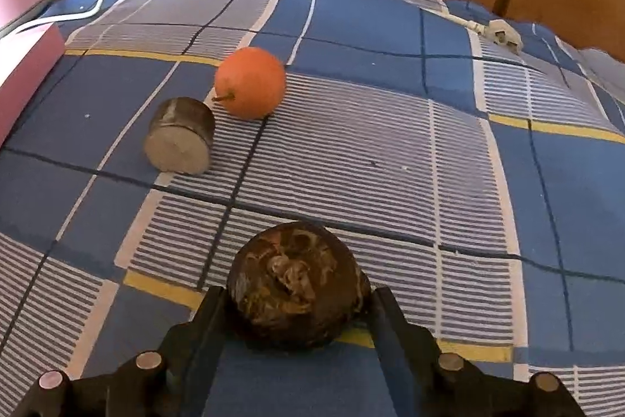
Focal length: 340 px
- Someone says the small round orange fruit located at (248, 84) is nearer to the camera than the dark brown wrinkled fruit located at (298, 283). Are they right? Format: JSON
- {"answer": "no"}
- If you read the photo like a line of English text, does the blue checked cloth located at (537, 212) come after or before the middle? Format: JSON
- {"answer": "after"}
